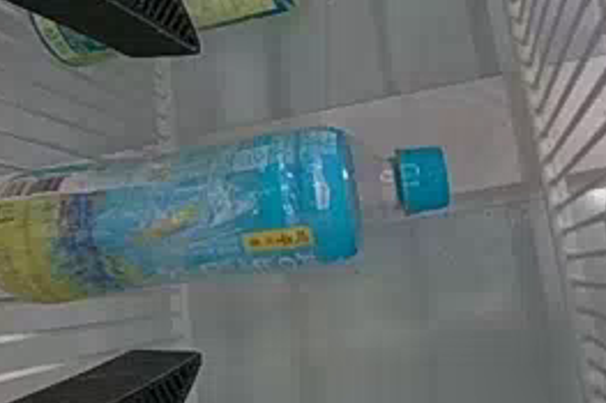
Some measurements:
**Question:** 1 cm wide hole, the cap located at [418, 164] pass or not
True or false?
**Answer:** False.

